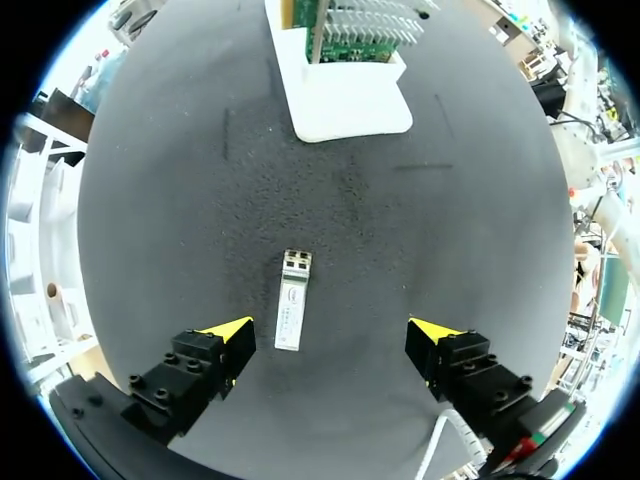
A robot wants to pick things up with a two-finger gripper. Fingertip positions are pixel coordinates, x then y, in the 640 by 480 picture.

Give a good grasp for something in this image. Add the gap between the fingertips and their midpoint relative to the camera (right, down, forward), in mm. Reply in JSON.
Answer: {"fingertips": [[260, 296], [324, 306]], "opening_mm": 37, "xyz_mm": [-21, 32, 114]}

